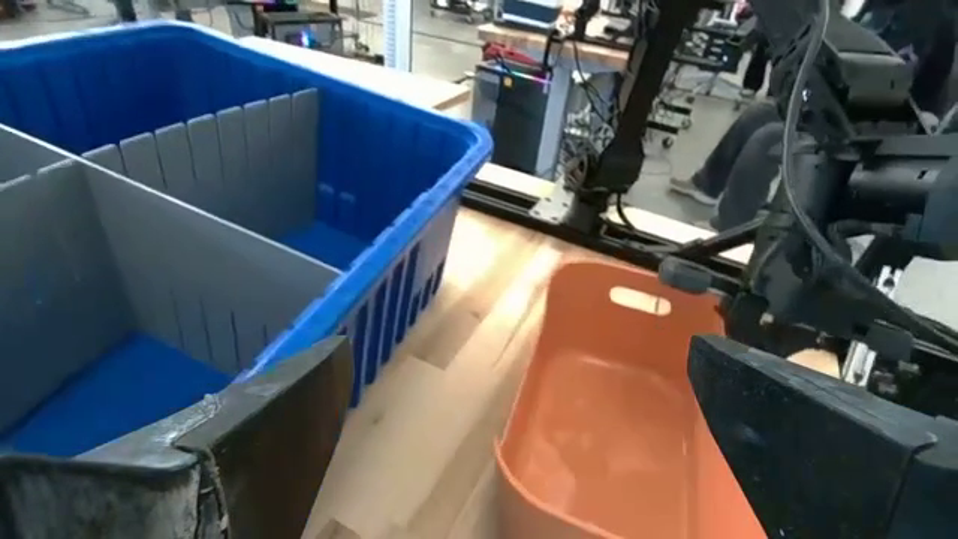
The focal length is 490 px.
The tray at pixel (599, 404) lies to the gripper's right.
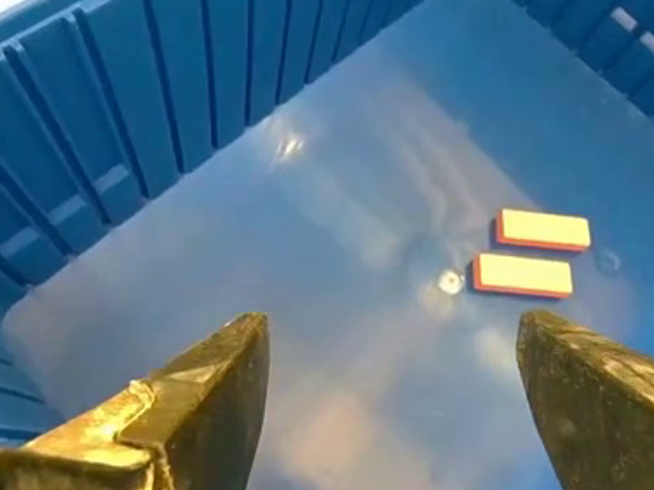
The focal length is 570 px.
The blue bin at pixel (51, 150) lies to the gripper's left.
